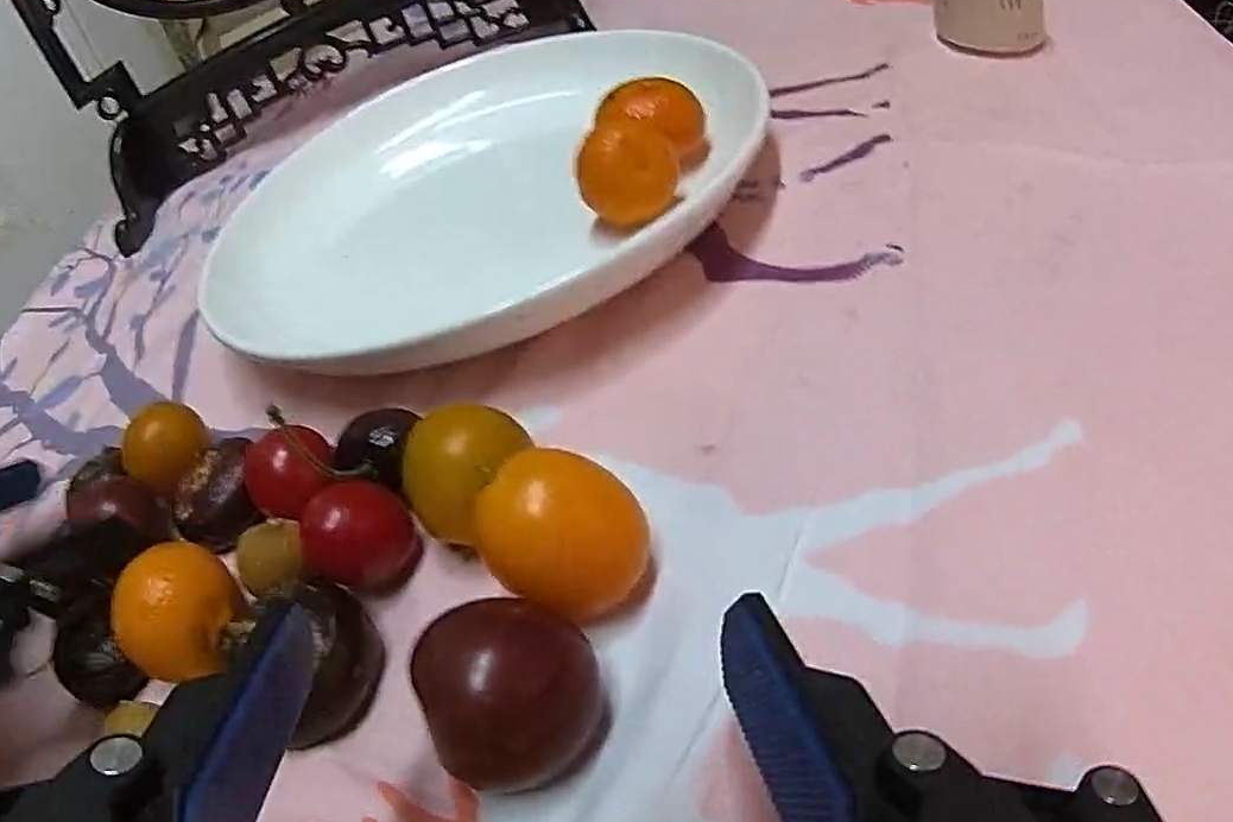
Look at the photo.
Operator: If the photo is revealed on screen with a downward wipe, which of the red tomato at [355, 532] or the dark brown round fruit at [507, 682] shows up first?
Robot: the red tomato
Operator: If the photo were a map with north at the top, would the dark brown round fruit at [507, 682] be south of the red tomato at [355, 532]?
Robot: yes
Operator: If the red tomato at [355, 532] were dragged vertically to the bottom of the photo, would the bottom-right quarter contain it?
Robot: no
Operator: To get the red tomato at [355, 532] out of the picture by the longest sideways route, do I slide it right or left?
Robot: right
